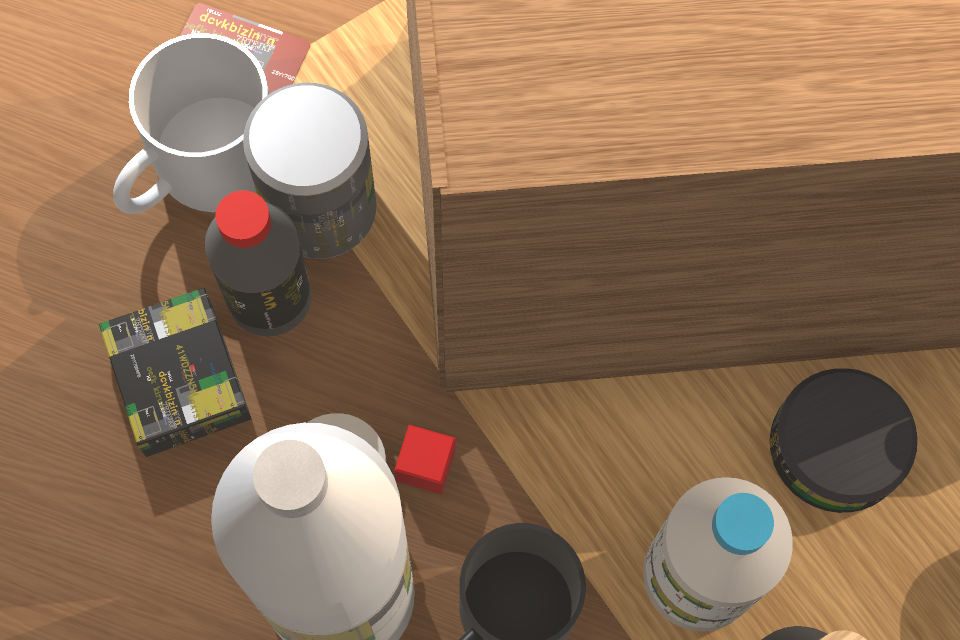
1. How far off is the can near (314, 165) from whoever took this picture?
0.906 metres
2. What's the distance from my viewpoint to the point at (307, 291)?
0.975 metres
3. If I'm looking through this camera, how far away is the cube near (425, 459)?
0.933 metres
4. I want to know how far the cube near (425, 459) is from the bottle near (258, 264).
0.156 metres
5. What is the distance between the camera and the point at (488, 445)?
0.967 metres
